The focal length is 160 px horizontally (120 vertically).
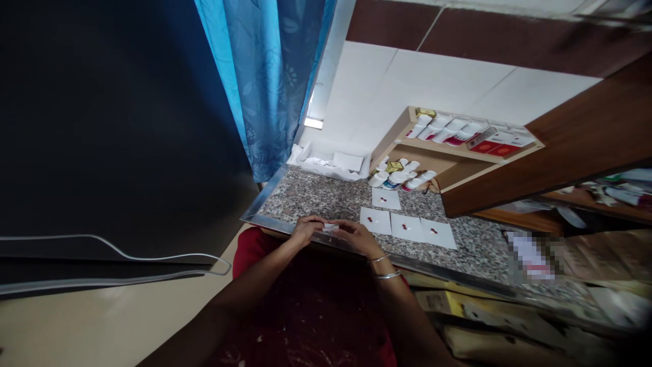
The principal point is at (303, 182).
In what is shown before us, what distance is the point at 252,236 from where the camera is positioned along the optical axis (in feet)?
2.002

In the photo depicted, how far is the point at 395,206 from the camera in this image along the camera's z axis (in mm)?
557

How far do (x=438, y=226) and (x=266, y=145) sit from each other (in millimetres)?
713

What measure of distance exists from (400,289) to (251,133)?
68.6cm

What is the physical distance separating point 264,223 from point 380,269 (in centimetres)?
32.0

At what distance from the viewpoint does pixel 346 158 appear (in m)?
0.671

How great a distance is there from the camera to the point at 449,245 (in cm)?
47.8

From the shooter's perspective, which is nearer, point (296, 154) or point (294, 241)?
point (294, 241)

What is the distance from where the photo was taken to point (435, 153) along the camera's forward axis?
0.602 metres

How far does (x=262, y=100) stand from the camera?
48.2 cm

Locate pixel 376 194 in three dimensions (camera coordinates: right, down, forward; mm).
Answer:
(266, 59, 584)

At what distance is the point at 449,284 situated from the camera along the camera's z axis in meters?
0.649

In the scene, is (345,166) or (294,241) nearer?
(294,241)

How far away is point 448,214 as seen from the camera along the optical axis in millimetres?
543

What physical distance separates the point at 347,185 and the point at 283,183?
241mm

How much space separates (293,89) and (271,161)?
42.6cm

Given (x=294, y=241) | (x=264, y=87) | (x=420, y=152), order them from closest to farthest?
(x=294, y=241), (x=264, y=87), (x=420, y=152)

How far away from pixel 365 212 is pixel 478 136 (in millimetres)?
406

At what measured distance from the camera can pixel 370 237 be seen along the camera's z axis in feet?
1.218

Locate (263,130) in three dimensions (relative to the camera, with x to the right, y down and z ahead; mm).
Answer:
(-141, -246, 575)

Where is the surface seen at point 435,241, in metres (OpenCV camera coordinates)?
(0.394, 0.237, 0.483)

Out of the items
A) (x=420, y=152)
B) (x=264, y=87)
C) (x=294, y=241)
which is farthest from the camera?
(x=420, y=152)
